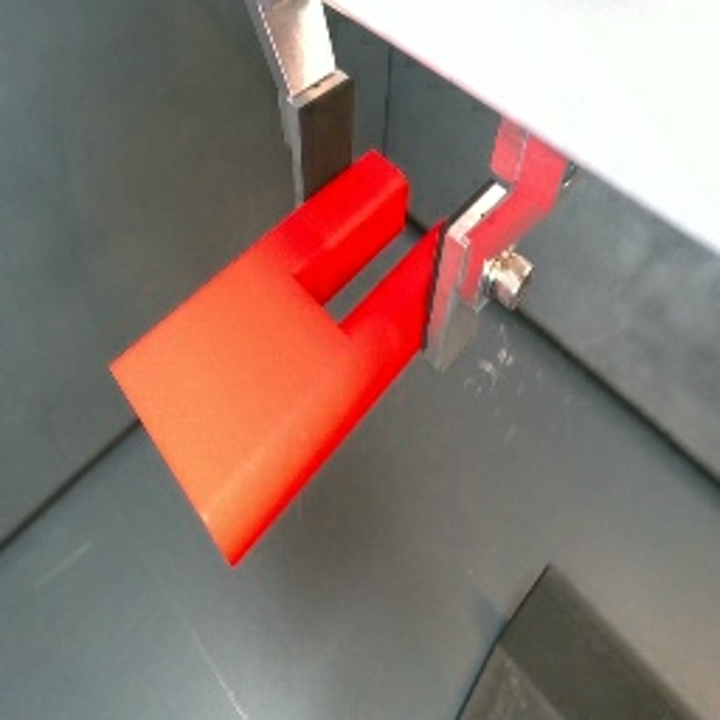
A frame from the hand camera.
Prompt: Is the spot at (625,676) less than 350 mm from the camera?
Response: yes

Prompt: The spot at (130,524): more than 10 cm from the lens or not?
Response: yes

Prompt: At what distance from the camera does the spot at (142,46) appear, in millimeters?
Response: about 245 mm

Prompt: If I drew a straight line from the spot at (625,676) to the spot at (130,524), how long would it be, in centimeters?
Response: about 24.7 cm

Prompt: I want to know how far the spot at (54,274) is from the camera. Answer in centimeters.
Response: about 22.9 cm

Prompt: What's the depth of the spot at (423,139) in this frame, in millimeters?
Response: about 335 mm

